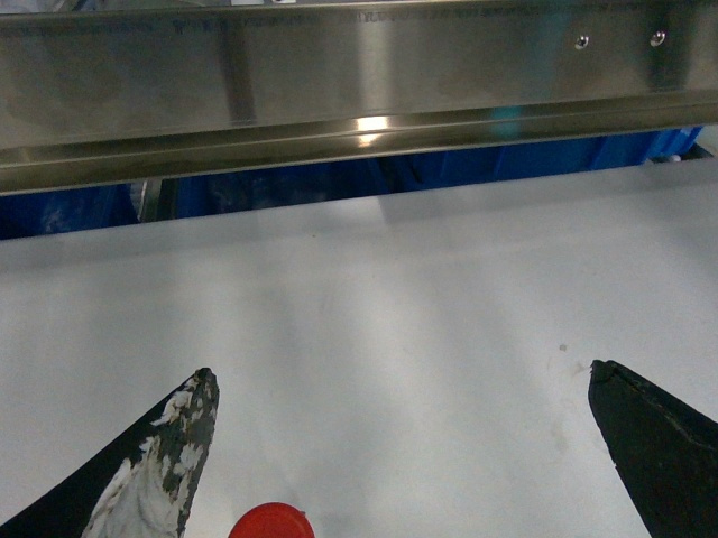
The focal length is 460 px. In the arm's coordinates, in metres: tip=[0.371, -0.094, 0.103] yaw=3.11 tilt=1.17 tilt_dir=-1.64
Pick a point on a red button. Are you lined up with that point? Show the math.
Red button: pixel (273, 520)
Going straight down, the gripper lands at: (365, 521)
Offset right in the image ≈ -0.043 m
Offset up in the image ≈ -0.010 m
Image right, in the arm's axes = (cos(yaw), sin(yaw)) = (cos(3.11), sin(3.11)) = (-1.000, 0.032)
Image up, in the arm's axes = (-sin(yaw), cos(yaw)) = (-0.032, -1.000)
Move = offset right × image right + offset up × image up = -0.043 × (-1.000, 0.032) + (-0.010) × (-0.032, -1.000) = (0.043, 0.009) m
Goal = tip + move = (0.371, -0.094) + (0.043, 0.009) = (0.414, -0.085) m
Distance to move = √(0.043² + 0.009²) = 0.044 m
Lined up (within 0.02 m)? 0.044 ≥ 0.02, so no
